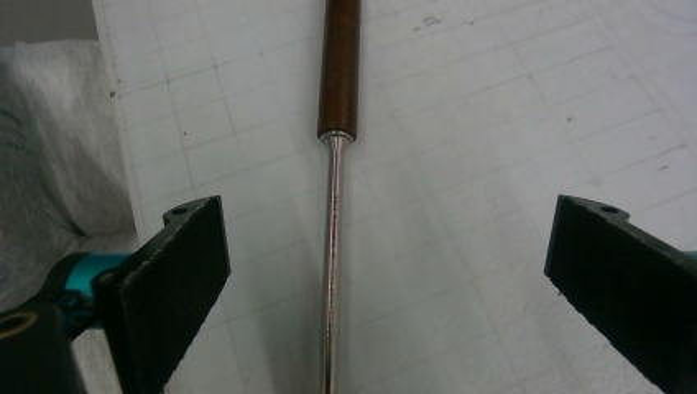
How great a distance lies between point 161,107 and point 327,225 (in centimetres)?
9.9

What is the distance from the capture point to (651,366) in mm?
66

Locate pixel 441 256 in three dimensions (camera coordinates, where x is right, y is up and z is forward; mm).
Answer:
(38, -24, 146)

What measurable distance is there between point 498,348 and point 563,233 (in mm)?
69

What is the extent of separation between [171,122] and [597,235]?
169 mm

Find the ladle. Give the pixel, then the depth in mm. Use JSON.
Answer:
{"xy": [332, 247], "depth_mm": 145}

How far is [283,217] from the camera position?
15.1 centimetres

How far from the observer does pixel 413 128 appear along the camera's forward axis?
16.4 centimetres

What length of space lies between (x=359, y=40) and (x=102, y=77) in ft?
0.723

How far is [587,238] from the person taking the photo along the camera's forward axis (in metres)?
0.078

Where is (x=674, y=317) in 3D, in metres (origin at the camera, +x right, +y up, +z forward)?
(0.057, -0.021, 0.061)

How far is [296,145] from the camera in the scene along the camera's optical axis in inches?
6.37

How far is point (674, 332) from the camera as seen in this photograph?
0.202ft

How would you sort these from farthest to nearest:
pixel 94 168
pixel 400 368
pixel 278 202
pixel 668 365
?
pixel 94 168
pixel 278 202
pixel 400 368
pixel 668 365

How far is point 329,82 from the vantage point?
0.158m

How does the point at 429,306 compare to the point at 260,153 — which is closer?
the point at 429,306

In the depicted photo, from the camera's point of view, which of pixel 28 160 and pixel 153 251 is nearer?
pixel 153 251

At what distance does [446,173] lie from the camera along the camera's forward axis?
0.157 m
